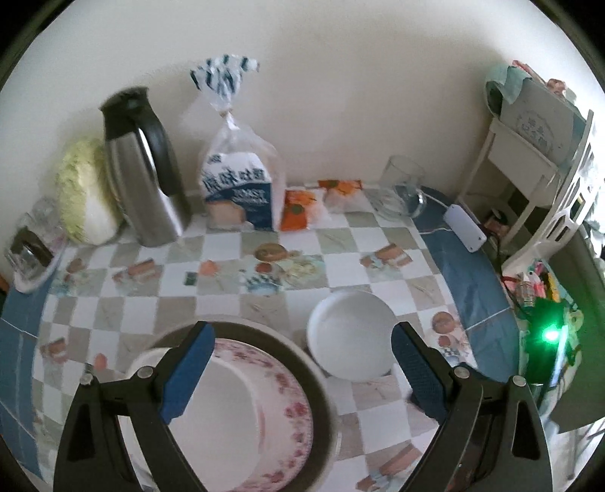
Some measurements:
<question>How far is the round white bowl seen at (x=349, y=338) from where the picture was taken? Measure in inches. Round it. Number only.</question>
<answer>11</answer>
<question>What distance is the toast bag seen at (x=238, y=189) from the camera at? Measure in inches. Round it. Number only.</question>
<answer>13</answer>
<question>Estimate the distance from the camera to point (x=338, y=248). Measure in inches. Round it. Number only.</question>
<answer>16</answer>
<question>From the camera's point of view, which is nearer: the floral plate seen at (x=291, y=416) or point (x=169, y=163)?</question>
<answer>floral plate seen at (x=291, y=416)</answer>
